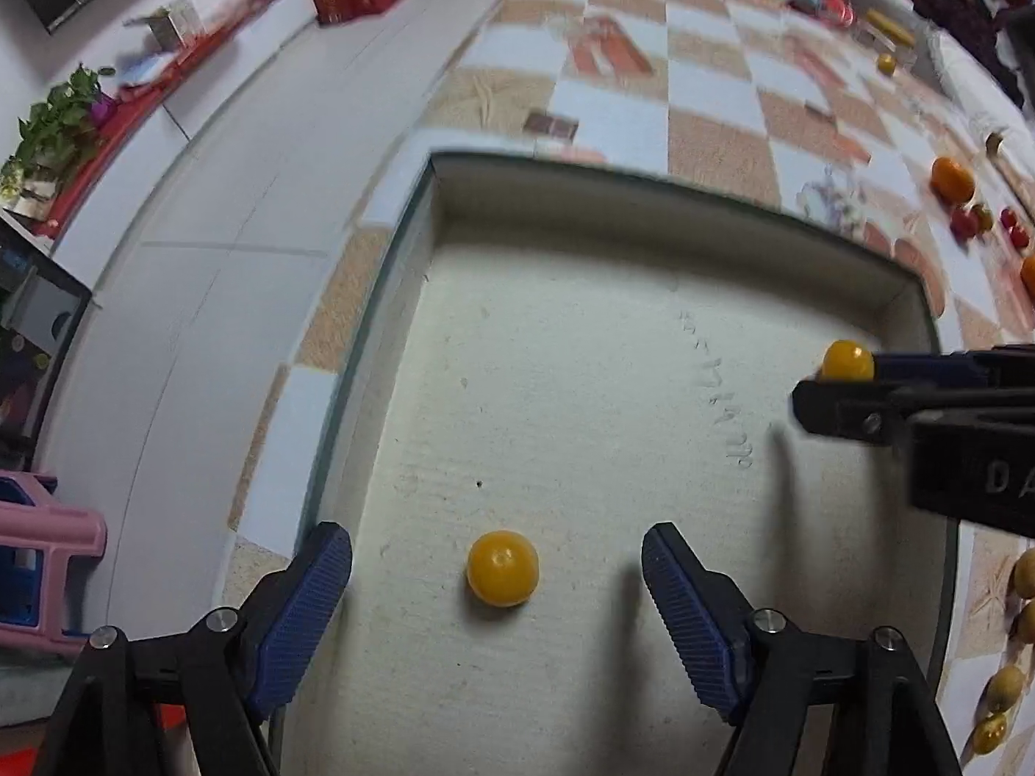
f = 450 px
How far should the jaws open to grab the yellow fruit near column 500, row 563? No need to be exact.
The yellow fruit near column 500, row 563 has a width of 2 centimetres.
